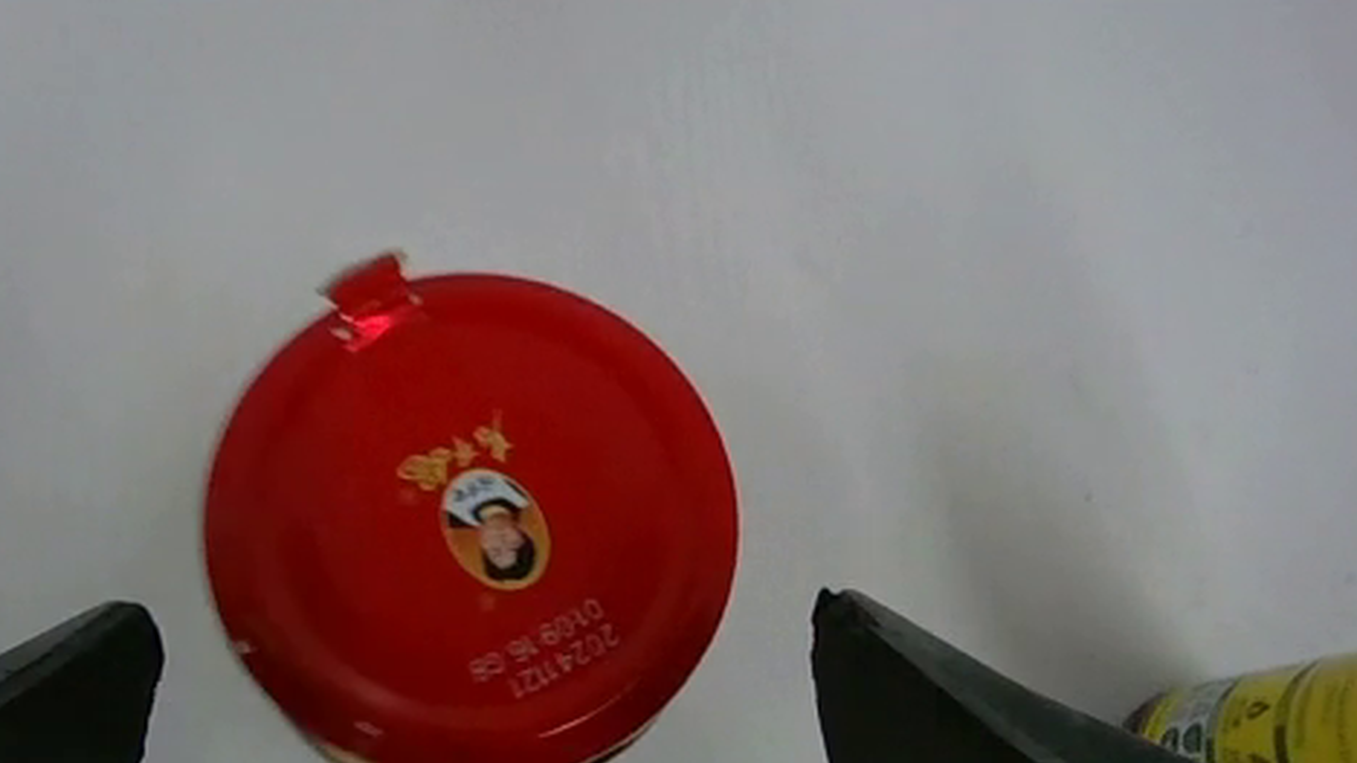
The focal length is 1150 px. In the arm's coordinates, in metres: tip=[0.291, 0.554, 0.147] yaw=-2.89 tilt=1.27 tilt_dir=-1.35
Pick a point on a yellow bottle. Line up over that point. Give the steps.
Yellow bottle: pixel (1323, 723)
Spot straight below the gripper: (481, 623)
Gap right in the image: about 0.154 m
Gap up in the image: about -0.003 m
Image right, in the arm's axes = (cos(yaw), sin(yaw)) = (cos(-2.89), sin(-2.89)) = (-0.969, -0.249)
Image up, in the arm's axes = (-sin(yaw), cos(yaw)) = (0.249, -0.969)
Move = gap right * image right + gap up * image up = 0.154 * (-0.969, -0.249) + (-0.003) * (0.249, -0.969) = (-0.150, -0.035) m
New position = tip + move = (0.291, 0.554) + (-0.150, -0.035) = (0.141, 0.519) m
Length of the move = sqrt((-0.150)^2 + (-0.035)^2) = 0.154 m
Already lined up (within 0.02 m)? 0.154 >= 0.02, so no
